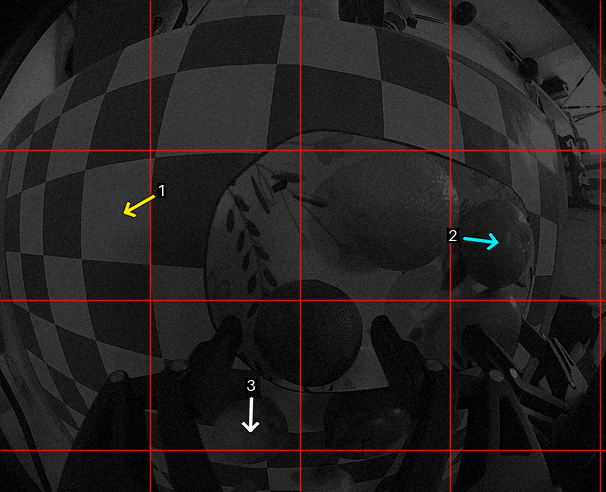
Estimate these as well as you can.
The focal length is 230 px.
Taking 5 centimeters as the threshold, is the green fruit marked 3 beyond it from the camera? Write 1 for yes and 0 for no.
1
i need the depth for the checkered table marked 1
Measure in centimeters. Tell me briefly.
12.5 centimeters or so.
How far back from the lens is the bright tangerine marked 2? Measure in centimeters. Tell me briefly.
It's about 11.5 centimeters away.
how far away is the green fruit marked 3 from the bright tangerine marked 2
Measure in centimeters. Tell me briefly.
I get 20.7 centimeters.
